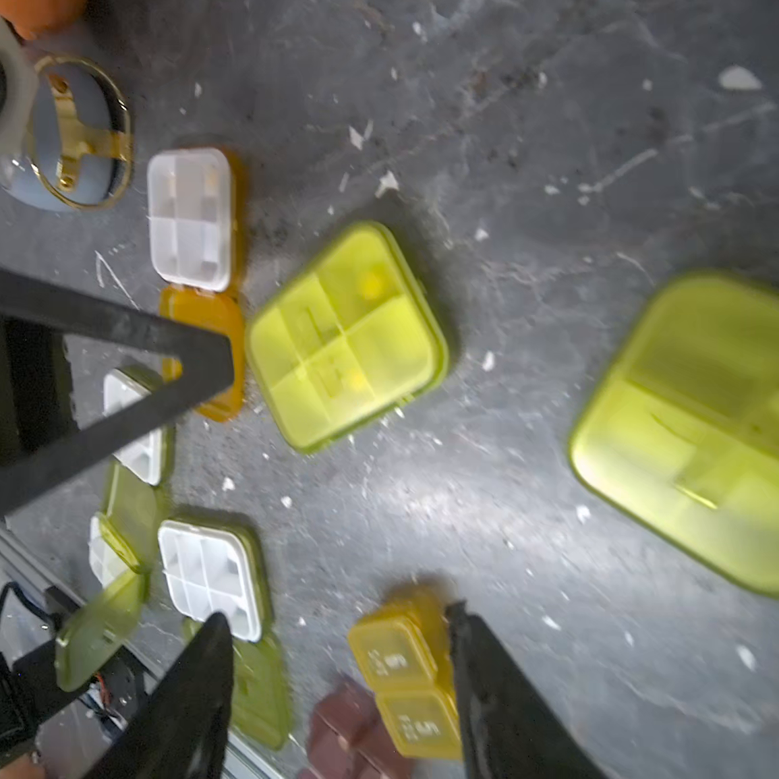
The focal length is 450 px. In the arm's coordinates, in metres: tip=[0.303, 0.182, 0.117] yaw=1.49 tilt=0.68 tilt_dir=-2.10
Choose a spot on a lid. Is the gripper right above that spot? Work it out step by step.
Lid: at (771, 426)
Where the gripper would land: (514, 466)
Gap right in the picture ≈ 0.071 m
Gap up in the picture ≈ 0.033 m
Picture right, in the arm's axes = (cos(yaw), sin(yaw)) = (cos(1.49), sin(1.49)) = (0.081, 0.997)
Picture up, in the arm's axes = (-sin(yaw), cos(yaw)) = (-0.997, 0.081)
Move = gap right × picture right + gap up × picture up = 0.071 × (0.081, 0.997) + 0.033 × (-0.997, 0.081) = (-0.027, 0.073) m
New position = tip + move = (0.303, 0.182) + (-0.027, 0.073) = (0.276, 0.255) m
Length of the move = √((-0.027)² + 0.073²) = 0.078 m
Lined up (within 0.02 m)? 0.078 ≥ 0.02, so no
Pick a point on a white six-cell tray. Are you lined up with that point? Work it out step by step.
White six-cell tray: at (204, 555)
Where the gripper would land: (514, 466)
Gap right in the picture ≈ -0.184 m
Gap up in the picture ≈ -0.093 m
Picture right, in the arm's axes = (cos(yaw), sin(yaw)) = (cos(1.49), sin(1.49)) = (0.081, 0.997)
Picture up, in the arm's axes = (-sin(yaw), cos(yaw)) = (-0.997, 0.081)
Move = gap right × picture right + gap up × picture up = -0.184 × (0.081, 0.997) + (-0.093) × (-0.997, 0.081) = (0.078, -0.191) m
New position = tip + move = (0.303, 0.182) + (0.078, -0.191) = (0.381, -0.009) m
Length of the move = √(0.078² + (-0.191)²) = 0.206 m
Lined up (within 0.02 m)? 0.206 ≥ 0.02, so no
